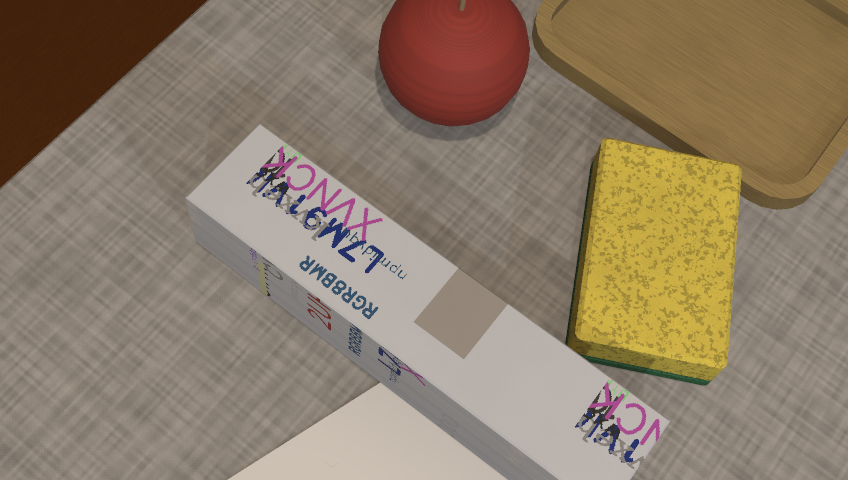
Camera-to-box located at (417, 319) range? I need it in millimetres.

Close to 438 mm.

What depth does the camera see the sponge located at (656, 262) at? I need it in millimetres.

Estimated at 478 mm.

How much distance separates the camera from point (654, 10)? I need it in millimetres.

Roughly 563 mm from the viewpoint.

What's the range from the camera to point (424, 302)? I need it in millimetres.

Somewhere near 442 mm.

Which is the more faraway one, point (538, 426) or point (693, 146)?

Point (693, 146) is further away.

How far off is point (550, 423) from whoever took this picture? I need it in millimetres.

Point (550, 423) sits about 425 mm away.

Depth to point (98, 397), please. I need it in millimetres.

The depth is 460 mm.

